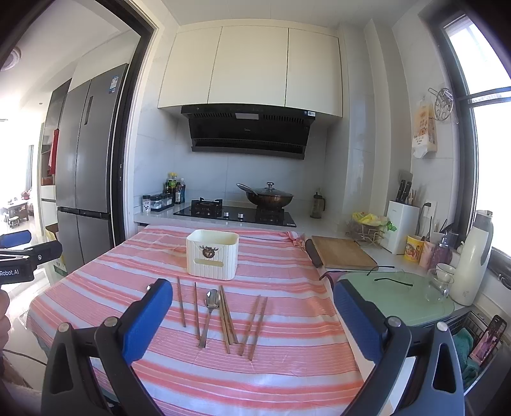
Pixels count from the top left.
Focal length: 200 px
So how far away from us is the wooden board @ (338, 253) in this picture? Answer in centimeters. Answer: 70.0 cm
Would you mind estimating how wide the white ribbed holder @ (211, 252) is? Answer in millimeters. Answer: 164 mm
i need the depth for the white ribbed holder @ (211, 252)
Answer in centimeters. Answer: 58.7 cm
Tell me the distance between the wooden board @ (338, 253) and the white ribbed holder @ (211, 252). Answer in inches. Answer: 18.5 in
